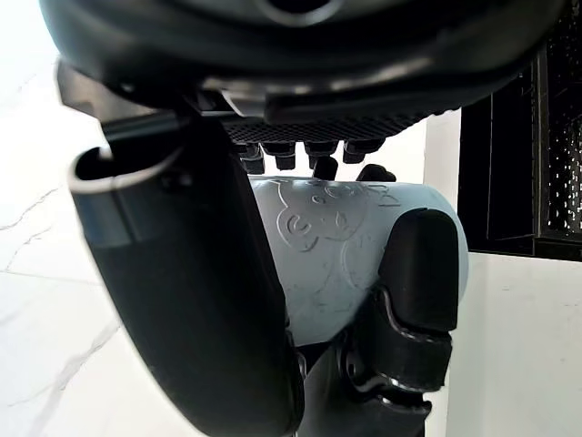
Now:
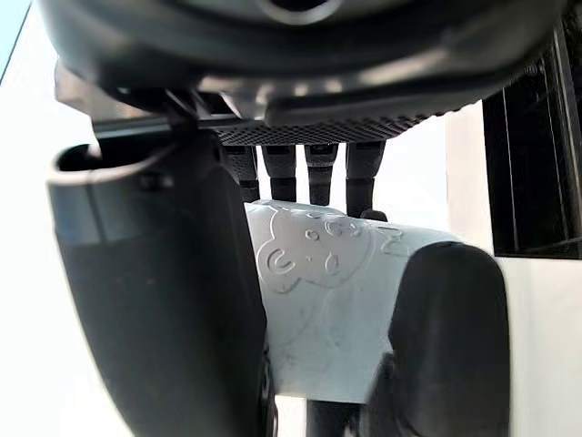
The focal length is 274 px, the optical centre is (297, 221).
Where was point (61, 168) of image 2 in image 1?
on the gripper
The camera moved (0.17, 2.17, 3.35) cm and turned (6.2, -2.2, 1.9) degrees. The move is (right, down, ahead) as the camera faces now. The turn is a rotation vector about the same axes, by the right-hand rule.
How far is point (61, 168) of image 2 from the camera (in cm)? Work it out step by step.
Match in image 1: it moves with the camera, so can't triangulate
Depth by eye ≈ 4.5 cm
